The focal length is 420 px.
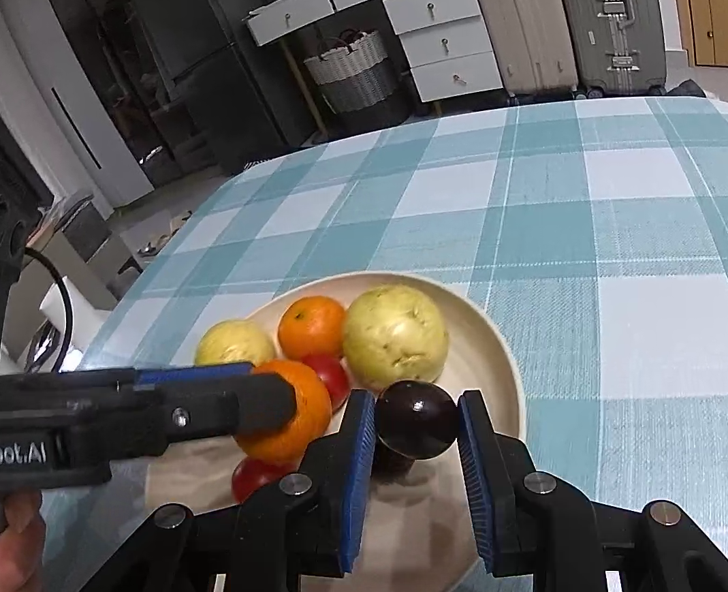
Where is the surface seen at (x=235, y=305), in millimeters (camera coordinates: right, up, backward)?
(-104, -7, -329)

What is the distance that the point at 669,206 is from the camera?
21.1 cm

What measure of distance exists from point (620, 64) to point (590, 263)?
142.5 cm

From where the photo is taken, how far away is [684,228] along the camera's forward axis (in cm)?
19.4

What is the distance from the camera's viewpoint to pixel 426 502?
0.501ft

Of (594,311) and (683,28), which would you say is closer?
(594,311)

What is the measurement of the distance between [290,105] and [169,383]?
6.756 feet

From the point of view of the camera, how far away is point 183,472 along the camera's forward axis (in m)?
0.204

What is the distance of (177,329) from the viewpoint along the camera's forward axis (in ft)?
1.125

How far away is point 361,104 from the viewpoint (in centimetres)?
166.4

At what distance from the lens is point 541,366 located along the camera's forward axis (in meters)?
0.179

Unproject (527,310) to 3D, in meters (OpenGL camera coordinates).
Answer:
(0.085, -0.007, -0.206)

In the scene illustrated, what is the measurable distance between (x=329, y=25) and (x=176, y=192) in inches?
58.14

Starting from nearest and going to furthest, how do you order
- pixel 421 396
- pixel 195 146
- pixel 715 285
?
pixel 421 396, pixel 715 285, pixel 195 146

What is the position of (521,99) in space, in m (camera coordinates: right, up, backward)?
(0.590, 0.768, -1.406)

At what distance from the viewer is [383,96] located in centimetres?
165.2

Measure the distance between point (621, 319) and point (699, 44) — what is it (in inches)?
82.22

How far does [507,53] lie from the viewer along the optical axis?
1.295 meters

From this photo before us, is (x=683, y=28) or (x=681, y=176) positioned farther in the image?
(x=683, y=28)

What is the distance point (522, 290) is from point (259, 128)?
199.7 cm

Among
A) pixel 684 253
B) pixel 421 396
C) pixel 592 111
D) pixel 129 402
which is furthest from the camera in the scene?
pixel 592 111

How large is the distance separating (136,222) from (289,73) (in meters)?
1.483

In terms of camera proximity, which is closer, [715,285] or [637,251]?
[715,285]
